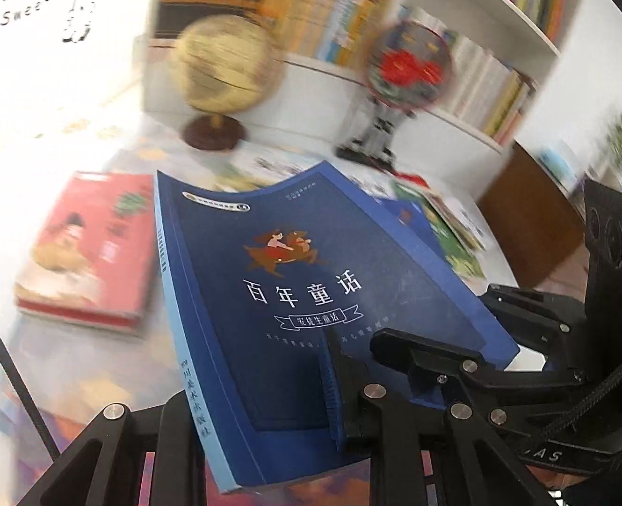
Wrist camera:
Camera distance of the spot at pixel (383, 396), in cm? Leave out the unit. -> 7.4
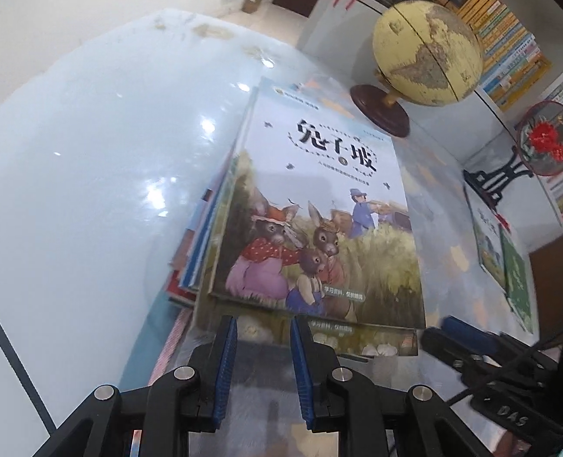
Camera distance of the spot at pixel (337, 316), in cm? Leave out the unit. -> 15.3
